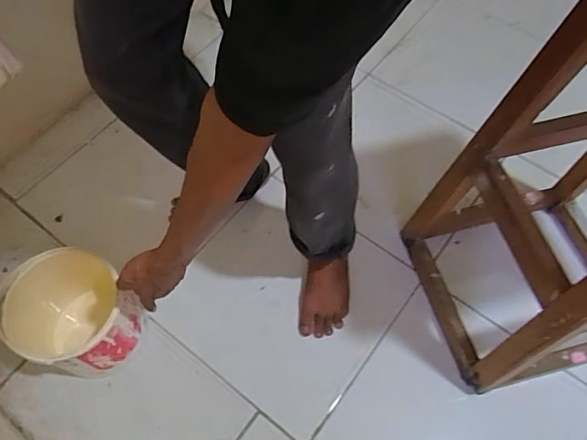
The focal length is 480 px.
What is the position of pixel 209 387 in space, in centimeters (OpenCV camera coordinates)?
(-14.6, 29.4, 84.1)

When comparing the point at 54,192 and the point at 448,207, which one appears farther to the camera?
the point at 54,192

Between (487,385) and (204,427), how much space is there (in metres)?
0.473

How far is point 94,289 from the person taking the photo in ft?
2.960

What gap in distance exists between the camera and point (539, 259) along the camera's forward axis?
0.597m

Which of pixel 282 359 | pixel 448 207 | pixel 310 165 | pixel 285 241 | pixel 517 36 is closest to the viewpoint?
pixel 310 165

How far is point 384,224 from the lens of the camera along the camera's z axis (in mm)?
1125

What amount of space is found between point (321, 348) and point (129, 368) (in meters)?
0.343

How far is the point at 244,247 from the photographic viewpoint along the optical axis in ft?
3.110

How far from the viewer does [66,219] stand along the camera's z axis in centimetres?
98.3

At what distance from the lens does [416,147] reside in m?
1.137

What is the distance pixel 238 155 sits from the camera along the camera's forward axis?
0.451 m

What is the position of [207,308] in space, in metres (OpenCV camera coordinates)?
(-0.162, 0.165, 0.902)

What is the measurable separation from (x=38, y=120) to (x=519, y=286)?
41.03 inches

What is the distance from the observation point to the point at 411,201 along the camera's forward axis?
3.679ft

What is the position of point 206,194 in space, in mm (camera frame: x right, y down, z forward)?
(-88, -26, 488)

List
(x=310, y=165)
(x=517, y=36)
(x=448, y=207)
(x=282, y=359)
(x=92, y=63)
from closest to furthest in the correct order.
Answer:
(x=310, y=165) → (x=92, y=63) → (x=448, y=207) → (x=282, y=359) → (x=517, y=36)

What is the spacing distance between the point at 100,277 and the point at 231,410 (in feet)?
1.149

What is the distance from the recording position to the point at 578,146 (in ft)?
2.710

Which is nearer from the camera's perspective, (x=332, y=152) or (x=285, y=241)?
(x=332, y=152)

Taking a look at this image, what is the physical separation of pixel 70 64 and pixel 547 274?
1018 millimetres

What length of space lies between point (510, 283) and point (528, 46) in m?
0.561
